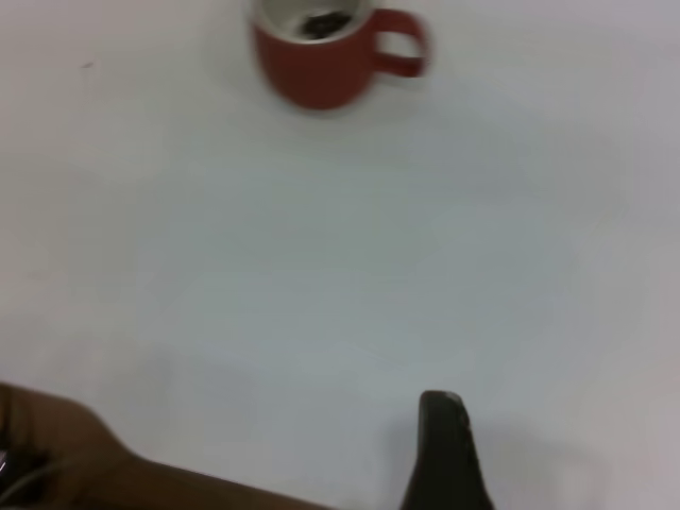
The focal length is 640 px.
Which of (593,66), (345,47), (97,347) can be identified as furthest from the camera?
(593,66)

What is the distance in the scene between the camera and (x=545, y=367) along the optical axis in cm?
44.3

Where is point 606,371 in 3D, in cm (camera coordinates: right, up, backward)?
(18.4, -7.5, -44.1)

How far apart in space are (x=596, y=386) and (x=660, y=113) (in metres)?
0.211

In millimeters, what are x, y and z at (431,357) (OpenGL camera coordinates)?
(67, -67, -447)

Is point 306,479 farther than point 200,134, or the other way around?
point 200,134

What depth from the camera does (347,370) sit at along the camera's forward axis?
44.6cm

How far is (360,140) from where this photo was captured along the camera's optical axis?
48.7cm

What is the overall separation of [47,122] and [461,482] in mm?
484

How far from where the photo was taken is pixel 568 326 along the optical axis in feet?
1.475

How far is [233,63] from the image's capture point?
505 millimetres

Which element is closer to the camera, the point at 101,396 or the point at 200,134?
the point at 101,396

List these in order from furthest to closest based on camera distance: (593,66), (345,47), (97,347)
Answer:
(593,66) > (97,347) > (345,47)

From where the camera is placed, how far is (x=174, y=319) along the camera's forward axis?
458 millimetres

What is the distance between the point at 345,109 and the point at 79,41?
0.713 feet

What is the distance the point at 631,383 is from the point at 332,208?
0.780 feet

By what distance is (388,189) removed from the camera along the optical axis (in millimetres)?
477

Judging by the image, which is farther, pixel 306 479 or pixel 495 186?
pixel 495 186

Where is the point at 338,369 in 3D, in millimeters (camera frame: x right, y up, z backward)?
(3, -75, -446)

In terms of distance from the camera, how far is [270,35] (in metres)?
0.412

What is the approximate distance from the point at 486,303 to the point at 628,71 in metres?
0.213

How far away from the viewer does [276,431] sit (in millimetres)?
438

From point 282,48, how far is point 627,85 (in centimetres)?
26.6
